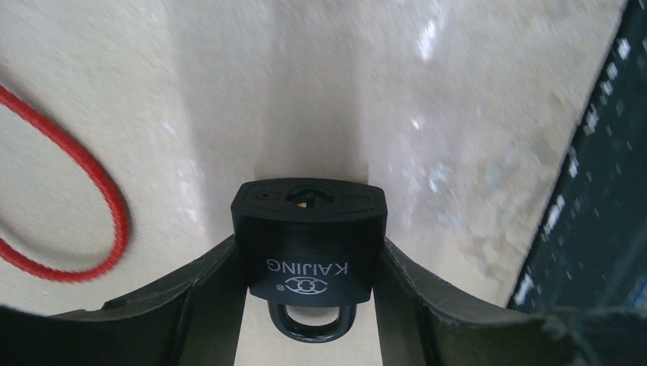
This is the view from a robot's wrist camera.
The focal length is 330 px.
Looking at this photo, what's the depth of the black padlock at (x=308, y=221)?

It's 111 mm away.

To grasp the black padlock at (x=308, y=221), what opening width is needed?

Just about 50 mm.

